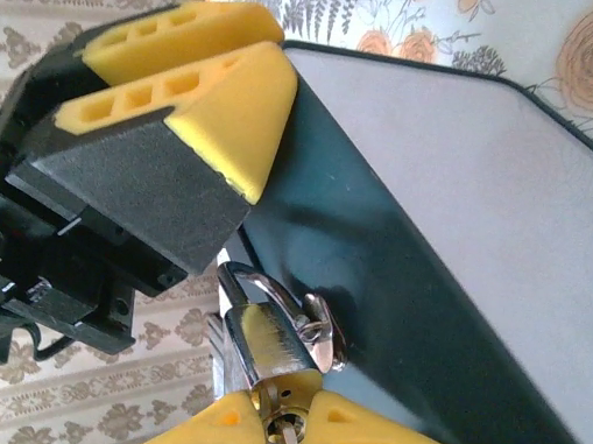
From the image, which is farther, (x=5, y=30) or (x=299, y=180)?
(x=5, y=30)

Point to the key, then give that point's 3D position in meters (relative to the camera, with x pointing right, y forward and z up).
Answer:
[276, 415], at (-0.004, 0.081, -0.035)

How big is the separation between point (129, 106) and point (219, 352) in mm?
638

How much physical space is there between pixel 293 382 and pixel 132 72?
114 mm

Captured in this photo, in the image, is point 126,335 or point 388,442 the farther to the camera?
point 126,335

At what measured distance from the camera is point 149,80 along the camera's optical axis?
11.9 centimetres

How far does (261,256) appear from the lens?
6.15 inches

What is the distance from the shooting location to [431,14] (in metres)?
0.25

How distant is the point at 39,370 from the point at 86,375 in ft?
0.22

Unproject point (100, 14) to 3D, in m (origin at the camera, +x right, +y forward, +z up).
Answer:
(-0.260, 0.602, 0.275)

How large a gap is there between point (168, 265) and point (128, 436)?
2.285 feet

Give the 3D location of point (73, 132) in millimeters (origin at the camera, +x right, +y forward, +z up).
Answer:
(-54, 109, 22)

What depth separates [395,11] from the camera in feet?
0.90

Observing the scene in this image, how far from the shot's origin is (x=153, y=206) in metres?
0.12

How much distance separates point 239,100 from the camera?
114 millimetres

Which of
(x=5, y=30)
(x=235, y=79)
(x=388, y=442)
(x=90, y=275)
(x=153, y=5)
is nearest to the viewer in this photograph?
(x=388, y=442)

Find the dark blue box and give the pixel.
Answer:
(460, 199)

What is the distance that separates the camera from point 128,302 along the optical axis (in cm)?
14.9

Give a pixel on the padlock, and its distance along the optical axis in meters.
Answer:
(266, 339), 0.094 meters

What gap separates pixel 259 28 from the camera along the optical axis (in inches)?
5.73
